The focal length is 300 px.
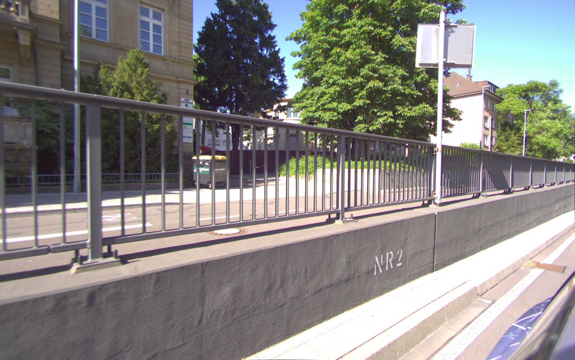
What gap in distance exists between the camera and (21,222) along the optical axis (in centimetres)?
559

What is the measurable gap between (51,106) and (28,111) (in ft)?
3.12

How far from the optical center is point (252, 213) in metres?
7.30

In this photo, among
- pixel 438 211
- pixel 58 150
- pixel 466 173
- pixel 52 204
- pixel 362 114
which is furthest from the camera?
pixel 362 114

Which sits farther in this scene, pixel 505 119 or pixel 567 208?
pixel 505 119

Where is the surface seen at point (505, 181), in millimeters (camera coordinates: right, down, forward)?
(5641, 131, 7551)

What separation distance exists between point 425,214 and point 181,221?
14.8ft

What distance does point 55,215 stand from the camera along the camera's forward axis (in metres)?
6.32

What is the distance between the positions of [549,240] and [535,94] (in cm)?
5023

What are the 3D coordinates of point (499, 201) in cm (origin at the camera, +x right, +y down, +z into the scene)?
(433, 48, 597)

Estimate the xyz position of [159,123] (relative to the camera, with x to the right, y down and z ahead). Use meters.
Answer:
(-4.84, -1.97, 11.58)

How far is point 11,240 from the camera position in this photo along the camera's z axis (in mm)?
4453

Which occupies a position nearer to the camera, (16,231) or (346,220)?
(16,231)

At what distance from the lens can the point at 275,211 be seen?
7.62 m

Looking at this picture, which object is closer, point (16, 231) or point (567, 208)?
point (16, 231)

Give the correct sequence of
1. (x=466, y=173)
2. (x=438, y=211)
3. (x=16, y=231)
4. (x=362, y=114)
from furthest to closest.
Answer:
(x=362, y=114), (x=466, y=173), (x=16, y=231), (x=438, y=211)

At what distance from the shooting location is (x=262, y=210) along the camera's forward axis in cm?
775

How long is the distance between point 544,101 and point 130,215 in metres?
57.0

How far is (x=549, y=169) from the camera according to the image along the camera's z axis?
11202 mm

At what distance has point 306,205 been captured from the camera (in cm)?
878

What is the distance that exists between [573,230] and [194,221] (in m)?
10.6

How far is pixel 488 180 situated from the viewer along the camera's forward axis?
266 inches

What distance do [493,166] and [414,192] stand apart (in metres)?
3.80
